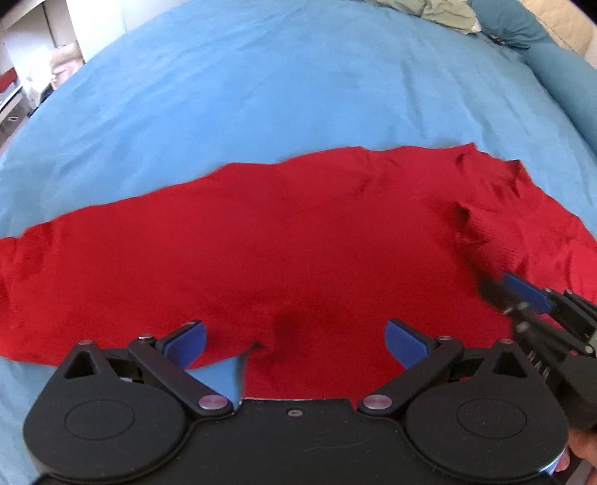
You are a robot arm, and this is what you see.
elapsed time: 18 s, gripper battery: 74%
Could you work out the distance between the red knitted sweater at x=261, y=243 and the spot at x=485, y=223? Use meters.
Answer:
0.186 m
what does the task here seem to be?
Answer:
folding or arranging clothing
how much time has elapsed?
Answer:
18 seconds
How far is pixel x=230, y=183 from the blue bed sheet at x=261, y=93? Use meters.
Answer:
0.139 m
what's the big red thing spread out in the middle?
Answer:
it's a long-sleeved red top, like a sweater.
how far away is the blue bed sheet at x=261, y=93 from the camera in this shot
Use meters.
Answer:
0.265 m
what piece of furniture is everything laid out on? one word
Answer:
bed
